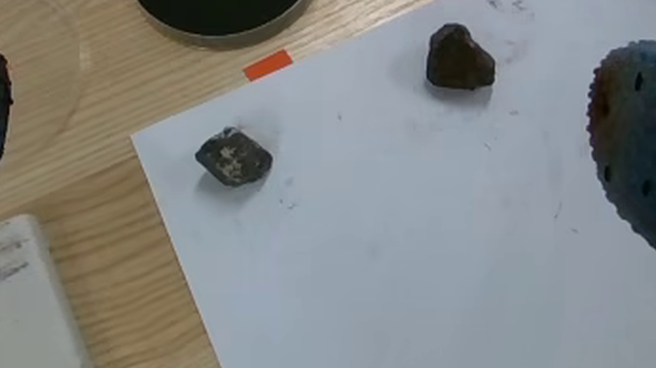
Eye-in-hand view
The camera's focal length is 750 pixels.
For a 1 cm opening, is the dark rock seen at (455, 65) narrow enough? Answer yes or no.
no
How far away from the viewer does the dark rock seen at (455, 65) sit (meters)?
0.288 m
